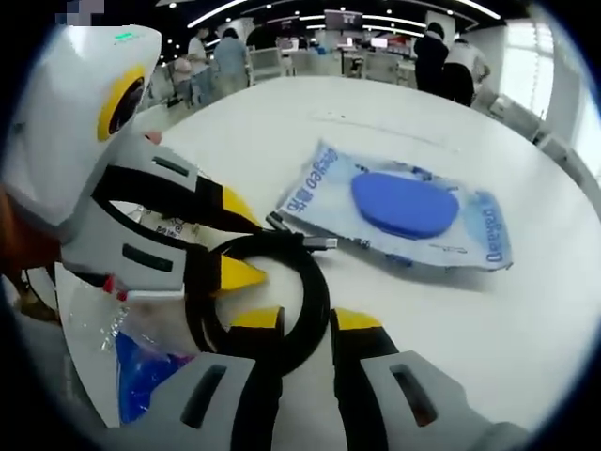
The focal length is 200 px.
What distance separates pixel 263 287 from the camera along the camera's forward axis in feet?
0.451

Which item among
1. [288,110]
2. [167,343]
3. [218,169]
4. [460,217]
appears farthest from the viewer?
[288,110]

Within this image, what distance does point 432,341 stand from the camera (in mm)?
97

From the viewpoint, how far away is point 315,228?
0.553ft

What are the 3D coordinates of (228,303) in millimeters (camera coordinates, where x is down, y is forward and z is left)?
(60, 129, 55)

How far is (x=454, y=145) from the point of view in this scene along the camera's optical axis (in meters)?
0.269

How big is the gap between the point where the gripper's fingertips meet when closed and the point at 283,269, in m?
0.039

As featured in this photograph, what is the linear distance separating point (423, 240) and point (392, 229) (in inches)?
1.12

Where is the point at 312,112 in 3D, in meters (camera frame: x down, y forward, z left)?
(-0.229, 0.371, -0.016)

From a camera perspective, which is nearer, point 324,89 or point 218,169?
point 218,169

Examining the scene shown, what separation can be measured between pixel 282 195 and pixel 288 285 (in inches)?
3.65

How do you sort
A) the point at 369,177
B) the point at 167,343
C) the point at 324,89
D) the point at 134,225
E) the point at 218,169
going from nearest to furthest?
the point at 134,225
the point at 167,343
the point at 369,177
the point at 218,169
the point at 324,89

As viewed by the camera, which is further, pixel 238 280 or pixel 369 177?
pixel 369 177

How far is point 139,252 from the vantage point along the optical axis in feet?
0.215

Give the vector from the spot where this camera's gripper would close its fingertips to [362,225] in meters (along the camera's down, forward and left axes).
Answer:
(-0.052, 0.029, -0.035)

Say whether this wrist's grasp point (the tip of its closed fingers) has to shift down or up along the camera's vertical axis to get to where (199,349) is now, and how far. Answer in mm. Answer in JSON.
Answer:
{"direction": "down", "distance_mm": 35}

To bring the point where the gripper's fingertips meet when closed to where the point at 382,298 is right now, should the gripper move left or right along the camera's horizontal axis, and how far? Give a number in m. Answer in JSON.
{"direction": "right", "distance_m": 0.043}

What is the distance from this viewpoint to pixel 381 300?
0.124 meters

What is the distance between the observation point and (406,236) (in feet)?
0.466

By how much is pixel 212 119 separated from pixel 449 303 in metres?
0.571

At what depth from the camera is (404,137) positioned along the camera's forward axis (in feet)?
0.919

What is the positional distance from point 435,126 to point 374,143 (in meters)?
0.207

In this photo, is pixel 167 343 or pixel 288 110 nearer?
pixel 167 343

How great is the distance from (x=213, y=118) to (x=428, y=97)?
74.6 cm

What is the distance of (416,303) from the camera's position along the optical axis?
0.117 meters

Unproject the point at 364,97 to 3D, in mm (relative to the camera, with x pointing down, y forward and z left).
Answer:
(-345, 456, -167)

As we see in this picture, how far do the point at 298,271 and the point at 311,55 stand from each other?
277.6cm
